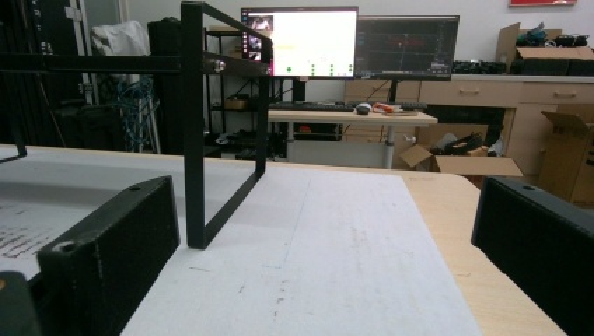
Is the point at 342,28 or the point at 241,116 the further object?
the point at 241,116

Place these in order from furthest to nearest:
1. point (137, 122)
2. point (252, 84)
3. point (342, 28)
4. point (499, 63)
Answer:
point (252, 84)
point (499, 63)
point (137, 122)
point (342, 28)

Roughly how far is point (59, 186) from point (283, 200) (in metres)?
0.276

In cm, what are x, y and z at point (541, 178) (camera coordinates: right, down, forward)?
(176.5, 8.0, 217.7)

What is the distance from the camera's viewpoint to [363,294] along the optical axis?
0.655ft

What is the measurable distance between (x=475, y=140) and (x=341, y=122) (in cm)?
131.0

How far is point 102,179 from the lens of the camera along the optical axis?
1.299 feet

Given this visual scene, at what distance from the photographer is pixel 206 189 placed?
374mm

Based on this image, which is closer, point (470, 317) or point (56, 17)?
point (470, 317)

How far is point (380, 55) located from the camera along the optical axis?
1.600 meters

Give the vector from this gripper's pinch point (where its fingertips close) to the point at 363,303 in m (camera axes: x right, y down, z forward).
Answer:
(0.034, 0.079, 0.080)

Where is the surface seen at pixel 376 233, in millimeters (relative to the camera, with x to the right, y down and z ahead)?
(73, 60, 278)

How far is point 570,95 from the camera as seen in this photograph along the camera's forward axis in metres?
2.076

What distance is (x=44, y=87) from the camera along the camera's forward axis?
1693 mm

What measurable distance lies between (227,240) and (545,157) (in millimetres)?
2630

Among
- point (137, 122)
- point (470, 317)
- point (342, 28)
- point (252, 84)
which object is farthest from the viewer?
point (252, 84)

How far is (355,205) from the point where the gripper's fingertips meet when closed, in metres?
0.234

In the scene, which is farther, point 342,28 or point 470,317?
point 342,28

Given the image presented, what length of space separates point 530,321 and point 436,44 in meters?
1.624

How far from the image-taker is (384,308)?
187mm

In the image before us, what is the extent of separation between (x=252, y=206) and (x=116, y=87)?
2324 mm

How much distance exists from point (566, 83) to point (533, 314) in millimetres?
2588

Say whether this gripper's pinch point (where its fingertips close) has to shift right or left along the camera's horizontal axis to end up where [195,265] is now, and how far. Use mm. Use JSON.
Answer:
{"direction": "left", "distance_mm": 84}

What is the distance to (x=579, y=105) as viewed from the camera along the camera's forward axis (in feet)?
6.531

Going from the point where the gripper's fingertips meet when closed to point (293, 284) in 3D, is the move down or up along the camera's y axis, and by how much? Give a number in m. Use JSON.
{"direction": "down", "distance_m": 0.074}

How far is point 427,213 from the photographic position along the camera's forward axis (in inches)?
14.66

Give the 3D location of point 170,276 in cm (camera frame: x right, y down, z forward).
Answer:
(-8.9, 7.7, 21.3)
